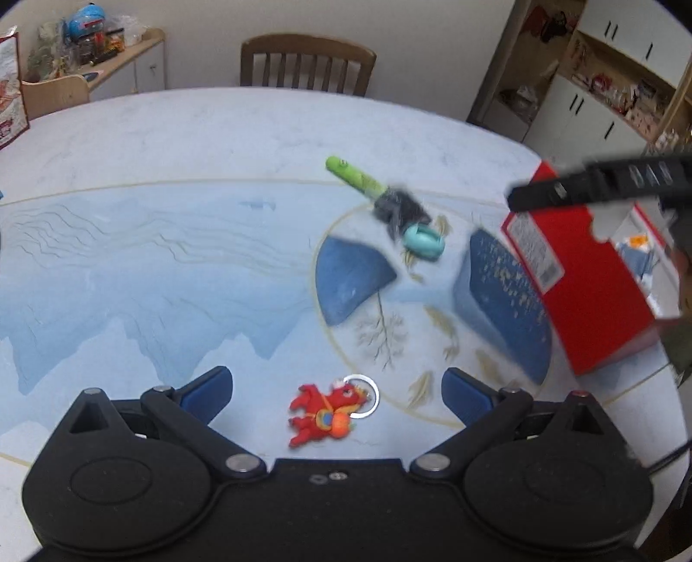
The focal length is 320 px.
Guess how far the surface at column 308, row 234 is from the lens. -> 11.3 inches
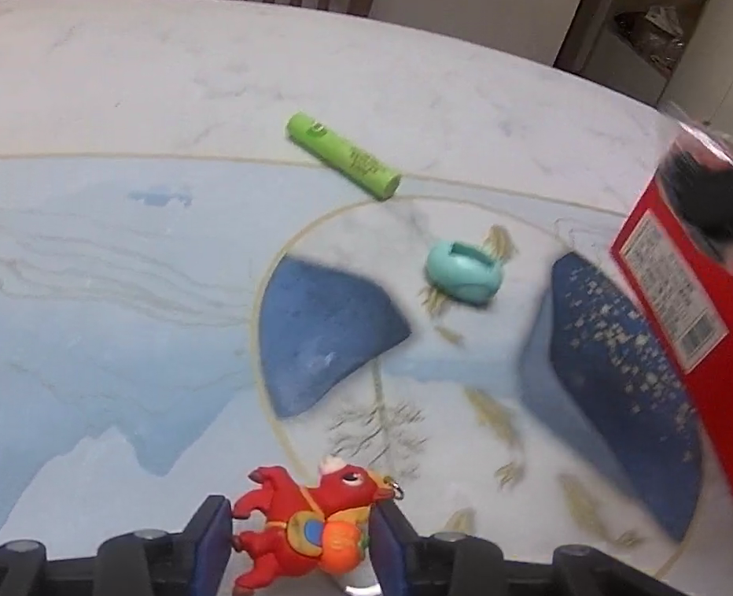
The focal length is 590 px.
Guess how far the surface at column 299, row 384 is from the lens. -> 9.3 inches
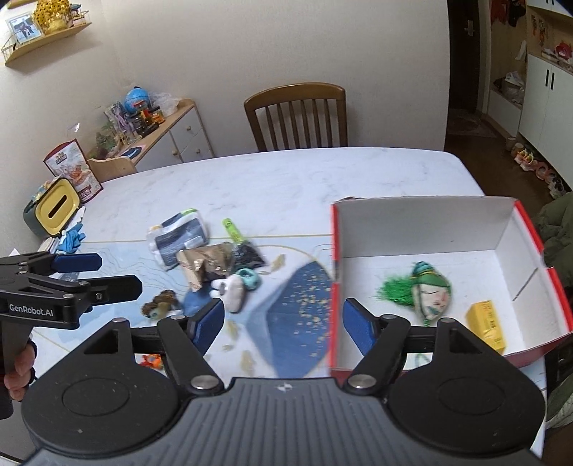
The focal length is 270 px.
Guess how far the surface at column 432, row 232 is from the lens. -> 13.5 inches
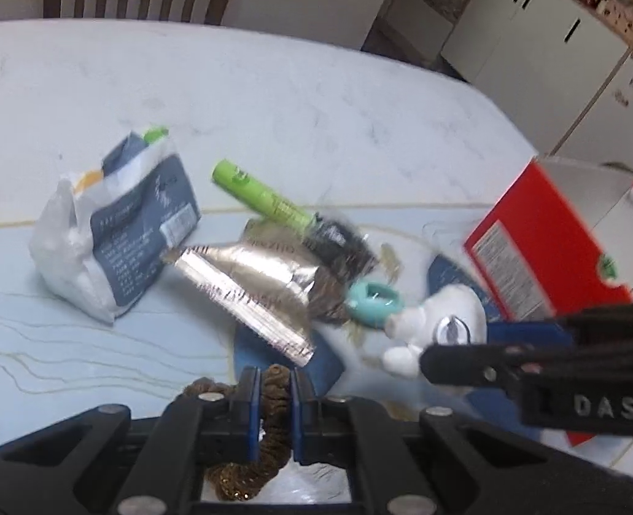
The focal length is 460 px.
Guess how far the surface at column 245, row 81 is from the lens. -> 17.4 inches
